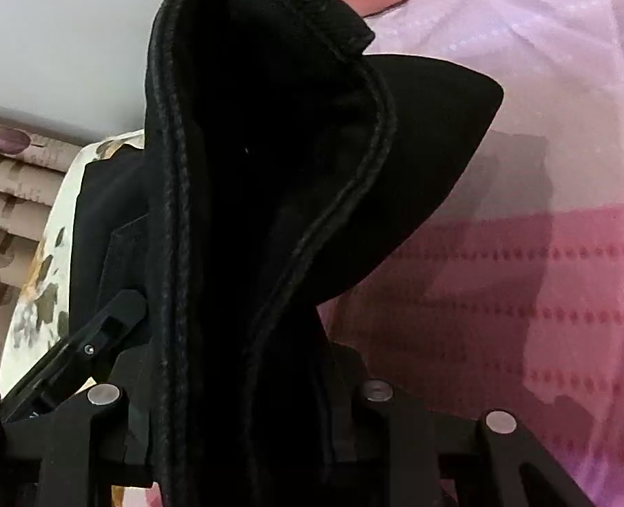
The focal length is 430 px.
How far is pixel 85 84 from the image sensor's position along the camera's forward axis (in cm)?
66.7

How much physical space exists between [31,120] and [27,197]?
19.7cm

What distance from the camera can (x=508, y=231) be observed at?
14.8 centimetres

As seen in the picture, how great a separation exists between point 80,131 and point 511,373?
3.418 feet

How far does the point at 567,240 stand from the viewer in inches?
4.95

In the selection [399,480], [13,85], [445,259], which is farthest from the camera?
[13,85]

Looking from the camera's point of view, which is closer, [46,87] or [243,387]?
[243,387]

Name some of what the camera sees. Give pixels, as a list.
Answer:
- pants (272, 176)

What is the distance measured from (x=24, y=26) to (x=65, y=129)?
43.5cm

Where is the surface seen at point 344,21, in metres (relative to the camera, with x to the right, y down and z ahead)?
(0.008, -0.044, 0.072)

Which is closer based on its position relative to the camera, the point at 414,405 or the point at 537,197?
the point at 414,405

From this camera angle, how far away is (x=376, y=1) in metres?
0.221

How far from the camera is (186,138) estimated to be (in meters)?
0.066

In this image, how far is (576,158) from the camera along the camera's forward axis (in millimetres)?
125

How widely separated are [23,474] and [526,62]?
205mm

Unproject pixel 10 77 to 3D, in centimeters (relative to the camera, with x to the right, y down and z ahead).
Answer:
(-59.1, -34.2, 63.2)

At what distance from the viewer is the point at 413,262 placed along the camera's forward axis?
0.188m

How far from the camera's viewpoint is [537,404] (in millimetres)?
122
